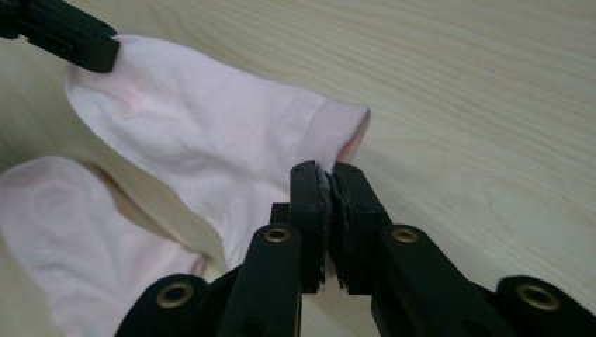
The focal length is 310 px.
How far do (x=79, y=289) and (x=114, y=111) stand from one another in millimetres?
121

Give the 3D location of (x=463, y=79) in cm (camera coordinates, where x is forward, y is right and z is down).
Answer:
(21.0, 11.5, -6.2)

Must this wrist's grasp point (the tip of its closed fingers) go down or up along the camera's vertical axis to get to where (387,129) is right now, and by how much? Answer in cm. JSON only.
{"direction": "up", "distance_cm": 3.2}

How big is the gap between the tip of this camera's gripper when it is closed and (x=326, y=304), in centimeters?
8.7

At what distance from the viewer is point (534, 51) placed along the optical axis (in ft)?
0.686

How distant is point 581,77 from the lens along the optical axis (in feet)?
0.638

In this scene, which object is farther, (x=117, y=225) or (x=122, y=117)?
(x=117, y=225)

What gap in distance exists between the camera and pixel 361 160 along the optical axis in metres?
0.198

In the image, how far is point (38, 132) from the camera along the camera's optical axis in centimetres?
26.6

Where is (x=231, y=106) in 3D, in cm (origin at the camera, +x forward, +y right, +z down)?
(12.3, -2.7, -2.5)

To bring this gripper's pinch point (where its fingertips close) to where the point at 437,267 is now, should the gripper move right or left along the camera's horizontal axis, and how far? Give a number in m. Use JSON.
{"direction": "right", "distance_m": 0.019}

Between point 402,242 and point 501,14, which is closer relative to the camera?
point 402,242

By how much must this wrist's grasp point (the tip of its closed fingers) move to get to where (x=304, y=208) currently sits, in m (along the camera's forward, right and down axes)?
(-0.038, -0.007, 0.003)

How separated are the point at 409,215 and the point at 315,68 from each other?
132 mm

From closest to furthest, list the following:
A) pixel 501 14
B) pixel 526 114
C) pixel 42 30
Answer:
pixel 42 30
pixel 526 114
pixel 501 14

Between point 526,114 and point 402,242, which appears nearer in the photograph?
point 402,242

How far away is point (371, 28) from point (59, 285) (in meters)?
0.292

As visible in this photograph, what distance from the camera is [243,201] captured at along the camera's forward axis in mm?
113

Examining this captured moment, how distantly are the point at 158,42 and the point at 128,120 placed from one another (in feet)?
0.152

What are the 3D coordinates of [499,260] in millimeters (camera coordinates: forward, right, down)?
(160, 107, 49)

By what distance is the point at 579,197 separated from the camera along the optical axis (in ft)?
0.543

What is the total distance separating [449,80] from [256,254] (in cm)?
20.3

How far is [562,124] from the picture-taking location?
0.604ft

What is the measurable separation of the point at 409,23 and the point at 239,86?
0.589 feet

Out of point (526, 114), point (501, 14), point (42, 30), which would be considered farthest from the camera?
point (501, 14)

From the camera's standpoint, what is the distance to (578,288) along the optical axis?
0.149 metres

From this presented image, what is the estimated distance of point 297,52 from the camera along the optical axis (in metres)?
0.249
